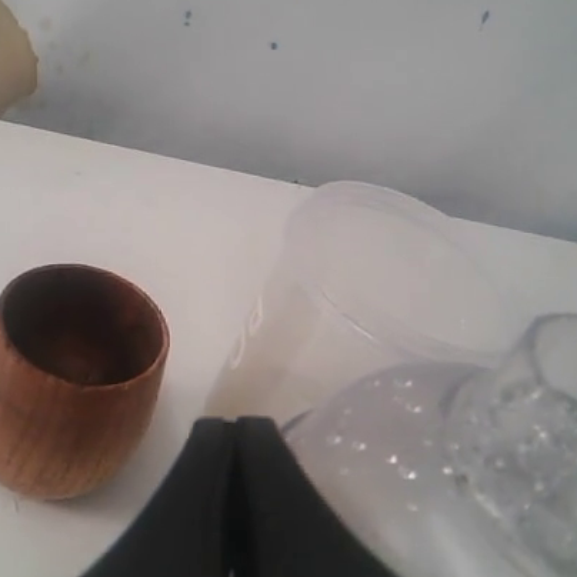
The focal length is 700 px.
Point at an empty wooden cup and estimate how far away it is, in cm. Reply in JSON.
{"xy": [66, 382], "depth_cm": 24.3}
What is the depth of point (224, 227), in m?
0.504
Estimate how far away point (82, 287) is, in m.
0.292
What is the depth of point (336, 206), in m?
0.296
